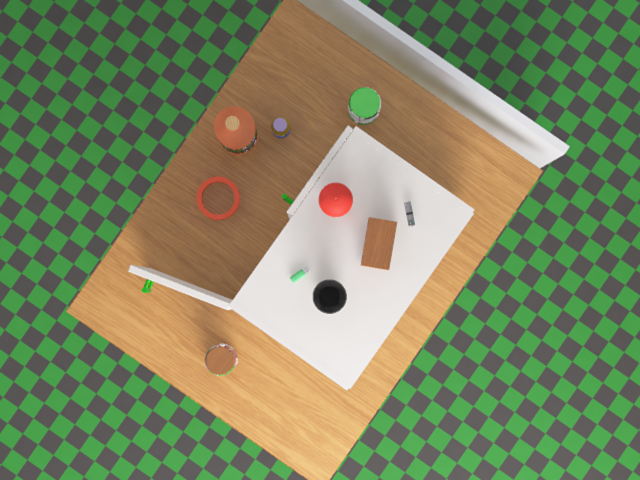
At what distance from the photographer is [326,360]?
3.63 meters

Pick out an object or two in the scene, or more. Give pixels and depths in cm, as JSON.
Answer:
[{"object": "jar", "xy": [364, 106], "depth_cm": 393.8}, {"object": "block", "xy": [379, 243], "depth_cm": 357.6}]

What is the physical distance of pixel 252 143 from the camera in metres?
3.98

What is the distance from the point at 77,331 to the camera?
196.25 inches

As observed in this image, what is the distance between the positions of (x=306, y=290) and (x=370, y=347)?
0.17 meters

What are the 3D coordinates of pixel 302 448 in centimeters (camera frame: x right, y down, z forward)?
(-4.0, 47.8, 406.4)

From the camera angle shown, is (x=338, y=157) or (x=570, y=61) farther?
(x=570, y=61)

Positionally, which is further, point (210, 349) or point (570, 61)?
point (570, 61)

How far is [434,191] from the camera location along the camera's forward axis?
11.946 feet

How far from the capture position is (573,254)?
4.99 meters

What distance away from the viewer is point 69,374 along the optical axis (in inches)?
196.10

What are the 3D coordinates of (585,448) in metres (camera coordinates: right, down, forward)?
(0.745, 0.585, 4.976)

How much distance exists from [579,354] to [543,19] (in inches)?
37.41

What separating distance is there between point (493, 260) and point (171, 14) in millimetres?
1143

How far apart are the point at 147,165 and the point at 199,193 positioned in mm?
971

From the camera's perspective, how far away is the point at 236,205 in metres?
4.06

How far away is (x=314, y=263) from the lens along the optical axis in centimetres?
363.6
